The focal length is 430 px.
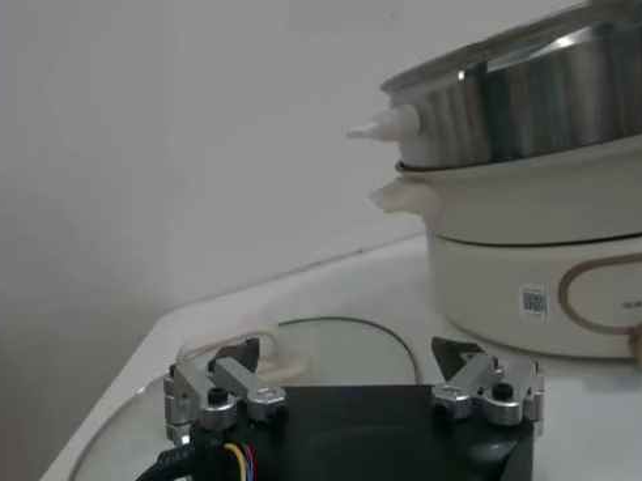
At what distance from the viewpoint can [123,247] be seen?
2.144 feet

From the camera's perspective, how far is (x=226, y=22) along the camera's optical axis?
59.6 cm

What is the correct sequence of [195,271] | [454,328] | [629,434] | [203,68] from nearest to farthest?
1. [629,434]
2. [454,328]
3. [203,68]
4. [195,271]

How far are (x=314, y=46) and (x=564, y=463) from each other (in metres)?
0.571

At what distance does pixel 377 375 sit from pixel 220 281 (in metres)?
0.401

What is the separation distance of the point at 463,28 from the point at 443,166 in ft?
1.430

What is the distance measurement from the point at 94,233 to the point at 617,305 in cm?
64.9

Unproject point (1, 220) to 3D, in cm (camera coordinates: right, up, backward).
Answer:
(-46.6, 2.9, -62.4)

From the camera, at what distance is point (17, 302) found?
65.5 cm

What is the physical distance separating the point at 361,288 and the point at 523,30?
352 millimetres

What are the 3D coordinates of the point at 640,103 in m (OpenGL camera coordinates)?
(0.168, 0.072, -0.226)

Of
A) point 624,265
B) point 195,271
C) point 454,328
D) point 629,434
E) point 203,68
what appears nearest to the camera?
point 629,434

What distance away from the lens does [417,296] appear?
0.466 meters

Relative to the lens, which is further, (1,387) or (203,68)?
(1,387)

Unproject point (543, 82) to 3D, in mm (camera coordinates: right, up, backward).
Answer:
(124, 88, -240)

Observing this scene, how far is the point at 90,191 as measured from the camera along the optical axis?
0.629 m

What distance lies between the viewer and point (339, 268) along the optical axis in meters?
0.644

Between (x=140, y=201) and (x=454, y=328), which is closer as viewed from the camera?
(x=454, y=328)

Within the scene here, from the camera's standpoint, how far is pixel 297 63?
618 millimetres

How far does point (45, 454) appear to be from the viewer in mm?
717

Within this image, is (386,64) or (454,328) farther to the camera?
(386,64)

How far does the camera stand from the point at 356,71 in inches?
24.76

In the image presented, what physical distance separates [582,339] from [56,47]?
2.256 feet
